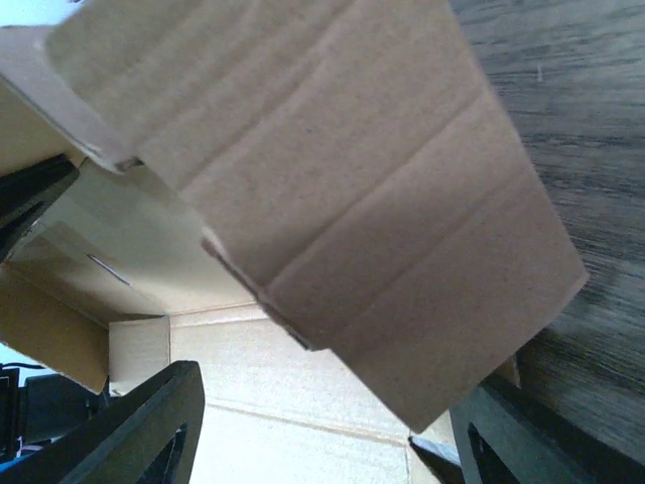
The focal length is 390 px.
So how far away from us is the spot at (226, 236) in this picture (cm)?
6.1 centimetres

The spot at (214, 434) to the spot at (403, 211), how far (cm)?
17.0 centimetres

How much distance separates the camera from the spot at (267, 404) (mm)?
163 millimetres

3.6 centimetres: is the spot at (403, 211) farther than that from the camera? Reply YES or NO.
YES

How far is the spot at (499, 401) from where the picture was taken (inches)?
2.8 inches

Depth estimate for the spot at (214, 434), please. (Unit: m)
0.188 metres

